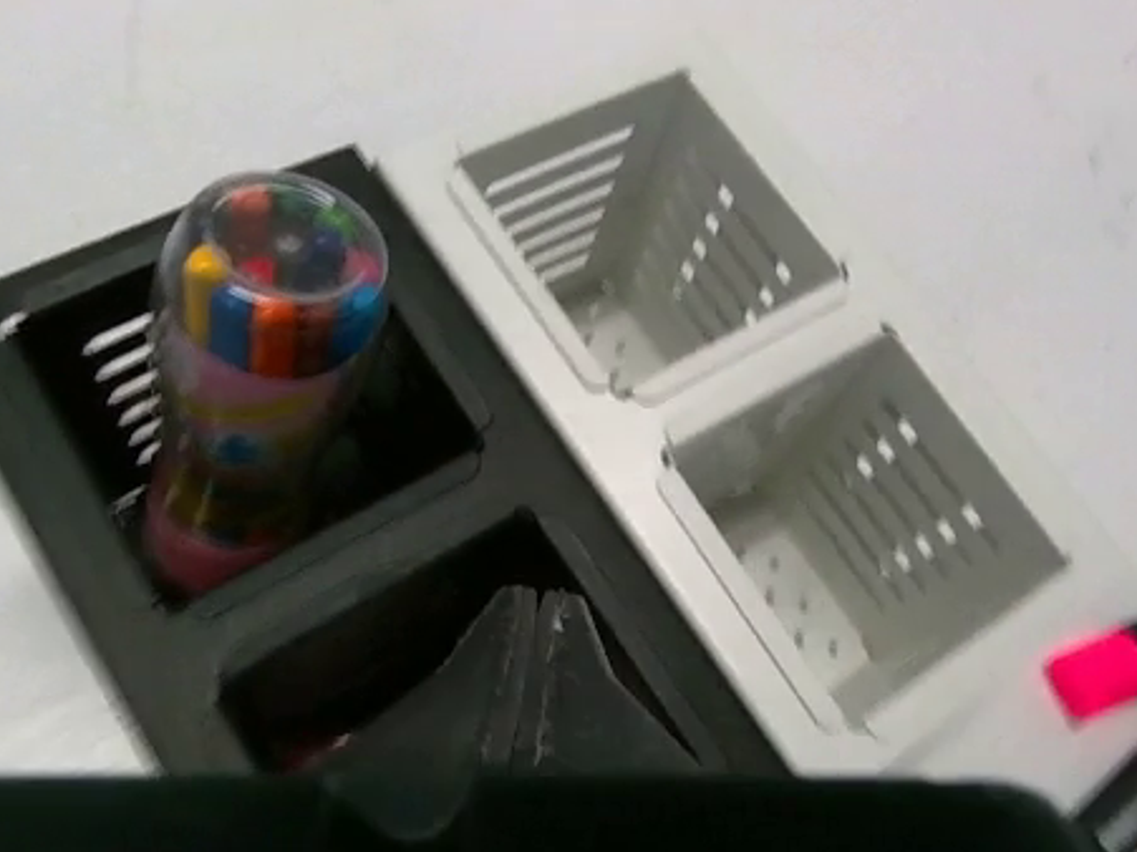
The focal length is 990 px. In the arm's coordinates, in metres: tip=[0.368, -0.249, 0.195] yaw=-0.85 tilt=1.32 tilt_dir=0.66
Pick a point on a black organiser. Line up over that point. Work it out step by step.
Black organiser: pixel (457, 500)
Spot straight below the gripper: (426, 797)
Offset right in the image ≈ -0.008 m (measured parallel to the ground, though from here the point appears right of the landing spot)
Offset up in the image ≈ 0.043 m
Image right, in the arm's axes = (cos(yaw), sin(yaw)) = (cos(-0.85), sin(-0.85)) = (0.660, -0.751)
Image up, in the arm's axes = (-sin(yaw), cos(yaw)) = (0.751, 0.660)
Move = offset right × image right + offset up × image up = -0.008 × (0.660, -0.751) + 0.043 × (0.751, 0.660) = (0.027, 0.034) m
New position = tip + move = (0.368, -0.249) + (0.027, 0.034) = (0.395, -0.215) m
Length of the move = √(0.027² + 0.034²) = 0.043 m
Lined up already (within 0.02 m)? 0.043 ≥ 0.02, so no
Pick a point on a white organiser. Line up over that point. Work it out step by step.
White organiser: pixel (873, 550)
Spot straight below the gripper: (426, 797)
Offset right in the image ≈ 0.128 m
Offset up in the image ≈ 0.070 m
Image right, in the arm's axes = (cos(yaw), sin(yaw)) = (cos(-0.85), sin(-0.85)) = (0.660, -0.751)
Image up, in the arm's axes = (-sin(yaw), cos(yaw)) = (0.751, 0.660)
Move = offset right × image right + offset up × image up = 0.128 × (0.660, -0.751) + 0.070 × (0.751, 0.660) = (0.137, -0.050) m
New position = tip + move = (0.368, -0.249) + (0.137, -0.050) = (0.505, -0.299) m
Length of the move = √(0.137² + (-0.050)²) = 0.146 m
Lined up already (within 0.02 m)? 0.146 ≥ 0.02, so no
